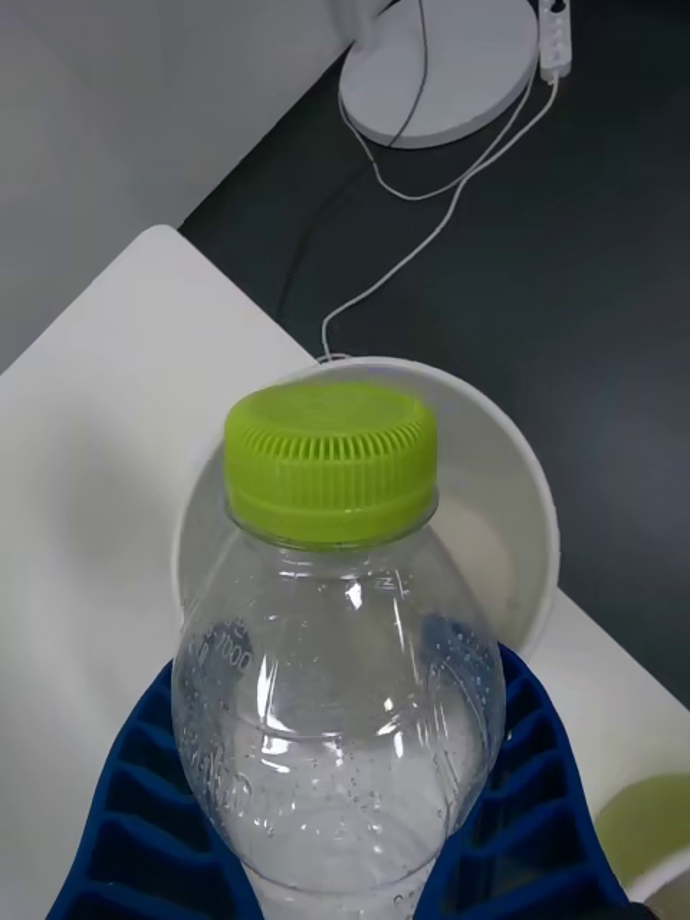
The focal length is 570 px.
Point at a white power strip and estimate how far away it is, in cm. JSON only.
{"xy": [558, 36], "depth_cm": 150.5}
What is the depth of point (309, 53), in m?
1.714
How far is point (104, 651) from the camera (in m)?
0.580
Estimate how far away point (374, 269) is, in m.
1.524
